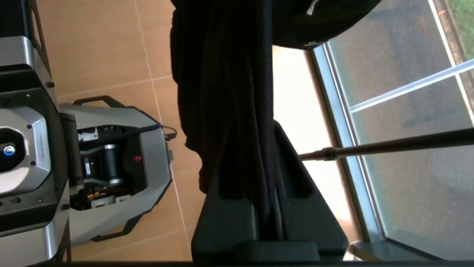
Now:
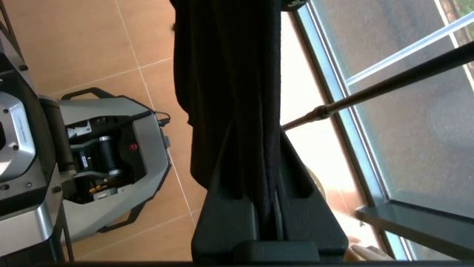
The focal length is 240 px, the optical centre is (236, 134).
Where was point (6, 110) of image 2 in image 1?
[29, 126]
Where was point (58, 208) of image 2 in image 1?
[65, 226]
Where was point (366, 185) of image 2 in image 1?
[363, 220]
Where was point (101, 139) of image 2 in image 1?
[106, 146]
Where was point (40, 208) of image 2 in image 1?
[48, 226]
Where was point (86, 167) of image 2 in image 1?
[88, 175]
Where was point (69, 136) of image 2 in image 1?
[76, 140]
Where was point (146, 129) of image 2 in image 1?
[152, 142]
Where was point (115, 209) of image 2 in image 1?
[112, 219]
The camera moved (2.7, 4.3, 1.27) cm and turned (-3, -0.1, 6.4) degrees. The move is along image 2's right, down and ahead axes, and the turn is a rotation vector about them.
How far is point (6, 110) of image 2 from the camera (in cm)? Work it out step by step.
Same point in image 1: (29, 126)
Lens distortion: too large to triangulate
Estimated depth ≈ 38.6 cm
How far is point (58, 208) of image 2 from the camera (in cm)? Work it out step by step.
Same point in image 1: (65, 226)
Lens distortion: small
With the camera's turn undone = (65, 226) rotated by (3, 0.1, -6.4) degrees = (79, 230)
Disparity in y = 230 − 208 = 22 px
Pixels from centre = 230 − 134 = 96 px
Depth = (focal length × move down − pixels from centre × move ahead) ÷ disparity = (240 × 4.3 − 96 × 1.27) ÷ 22 = (1032 − 121.92) ÷ 22 = 910.08 ÷ 22 = 41.4 cm
